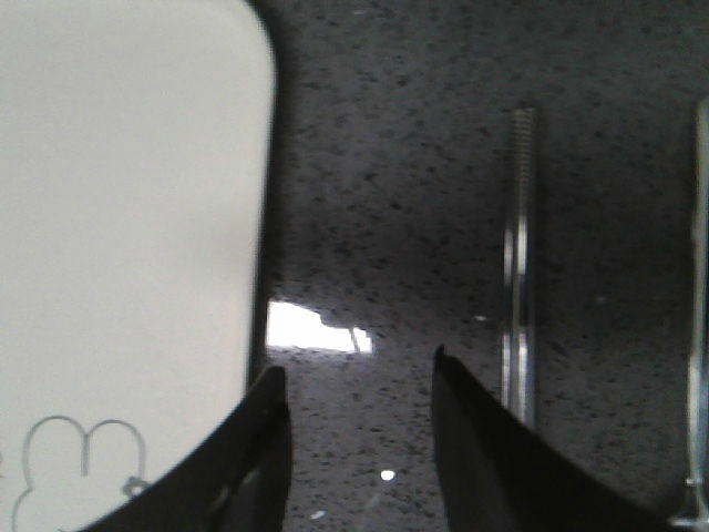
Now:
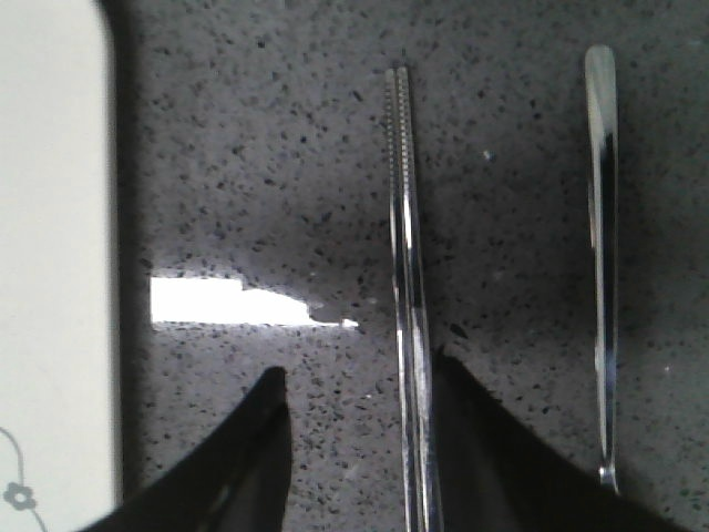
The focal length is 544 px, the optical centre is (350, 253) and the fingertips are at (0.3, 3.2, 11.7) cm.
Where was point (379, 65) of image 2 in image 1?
[507, 105]
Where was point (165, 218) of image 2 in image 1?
[298, 236]
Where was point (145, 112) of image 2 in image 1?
[291, 140]
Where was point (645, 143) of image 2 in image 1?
out of view
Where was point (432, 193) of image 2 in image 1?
[545, 222]
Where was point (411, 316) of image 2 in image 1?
[517, 334]
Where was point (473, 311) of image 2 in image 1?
[575, 332]
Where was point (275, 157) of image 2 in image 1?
[403, 184]
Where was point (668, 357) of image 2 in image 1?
out of view
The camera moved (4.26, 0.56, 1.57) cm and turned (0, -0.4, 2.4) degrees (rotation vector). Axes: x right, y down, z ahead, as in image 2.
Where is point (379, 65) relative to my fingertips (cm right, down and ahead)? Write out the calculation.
Same point in image 1: (507, 105)
Lens distortion: small
Corrected for the turn = (507, 105) rotated by (0, 0.4, -2.4) degrees = (505, 98)
Parallax in x = 505 - 379 = 126 px
Pixels from centre = 505 - 350 = 155 px
Depth = (focal length × move right - pixels from centre × move ahead) / parallax = (544 × 4.26 - 155 × 1.57) / 126 = (2317.44 - 243.35) / 126 = 2074.09 / 126 = 16.5 cm
Right of the camera = (x - centre x) × depth / focal length = (379 - 350) × 16.5 / 544 = 0.9 cm
Down from the camera = (y - centre y) × depth / focal length = (65 - 253) × 16.5 / 544 = -5.7 cm
From the fingertips = (right, down, depth) - fingertips = (0.9, -5.7, 16.5) - (0.3, 3.2, 11.7) = (0.6, -8.9, 4.8) cm
Is that point where the fingertips would close? no
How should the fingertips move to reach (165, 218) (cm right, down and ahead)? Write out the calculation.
Same point in image 1: (298, 236)
Lens distortion: small
Corrected for the turn = (298, 236) rotated by (0, 0.4, -2.4) degrees = (301, 238)
Parallax in x = 301 - 165 = 136 px
Pixels from centre = 301 - 350 = -49 px
Depth = (focal length × move right - pixels from centre × move ahead) / parallax = (544 × 4.26 - (-49) × 1.57) / 136 = (2317.44 - (-76.93)) / 136 = 2394.37 / 136 = 17.6 cm
Right of the camera = (x - centre x) × depth / focal length = (165 - 350) × 17.6 / 544 = -6.0 cm
Down from the camera = (y - centre y) × depth / focal length = (218 - 253) × 17.6 / 544 = -1.1 cm
From the fingertips = (right, down, depth) - fingertips = (-6.0, -1.1, 17.6) - (0.3, 3.2, 11.7) = (-6.3, -4.3, 5.9) cm
Is that point where the fingertips would close? no
